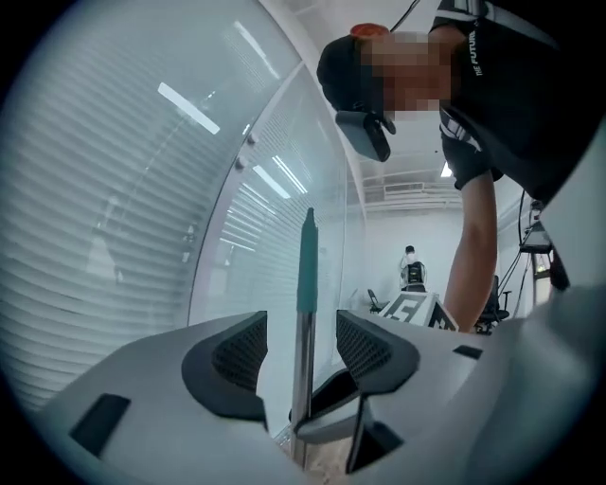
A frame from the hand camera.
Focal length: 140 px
Query: Of the two, the surface at <287, 177> and the surface at <393, 208>, which is closest to the camera?
Result: The surface at <287, 177>.
Query: Is the surface at <366, 180> farther from the camera than the surface at <259, 304>, or is it the other way around?
Result: The surface at <366, 180>.
Query: Looking at this photo, what's the depth of the surface at <412, 158>?
Result: 2.22 m.
Query: Between the surface at <429, 219> and the surface at <199, 273>, which is further from where the shot was taken?
Result: The surface at <429, 219>.
Query: distance from the surface at <287, 177> to the surface at <366, 180>?
Result: 3.41 m.
Query: If I drew a straight line from the surface at <199, 273> to the surface at <429, 219>, how long would it be?
Result: 4.49 m.
Query: Give an estimate of the distance between the surface at <393, 208> and the surface at <259, 304>.
Result: 3.79 m.
